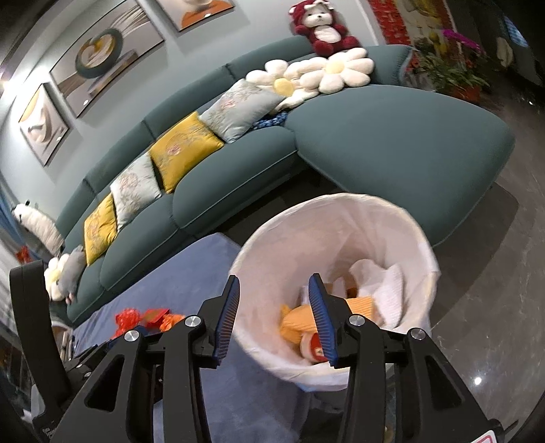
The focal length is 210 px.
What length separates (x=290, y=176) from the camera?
1.02 meters

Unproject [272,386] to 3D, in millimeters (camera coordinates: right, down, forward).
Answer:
(-2, 220, 234)

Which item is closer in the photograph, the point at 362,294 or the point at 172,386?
the point at 172,386

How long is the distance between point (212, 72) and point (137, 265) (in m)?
1.37

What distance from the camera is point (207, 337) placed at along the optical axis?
7.2 centimetres

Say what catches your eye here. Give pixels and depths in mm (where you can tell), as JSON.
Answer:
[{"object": "orange foam sheet", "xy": [303, 319], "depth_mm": 304}, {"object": "red paper cup", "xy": [315, 348]}]

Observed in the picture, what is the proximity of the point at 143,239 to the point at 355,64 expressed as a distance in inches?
61.87

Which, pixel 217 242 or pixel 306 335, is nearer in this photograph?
pixel 306 335

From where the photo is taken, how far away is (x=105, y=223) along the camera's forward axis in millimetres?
1133

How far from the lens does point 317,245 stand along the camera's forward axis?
0.35m

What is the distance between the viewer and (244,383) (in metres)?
0.24

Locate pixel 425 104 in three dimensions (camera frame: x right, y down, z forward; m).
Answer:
(0.593, -0.484, 0.558)

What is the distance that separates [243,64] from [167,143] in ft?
2.59

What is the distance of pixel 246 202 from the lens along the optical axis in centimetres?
101.6

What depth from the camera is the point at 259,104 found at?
1.03 metres

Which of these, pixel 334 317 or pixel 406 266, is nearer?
pixel 334 317

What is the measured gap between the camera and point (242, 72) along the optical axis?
1.20 metres

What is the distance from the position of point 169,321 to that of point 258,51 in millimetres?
1699
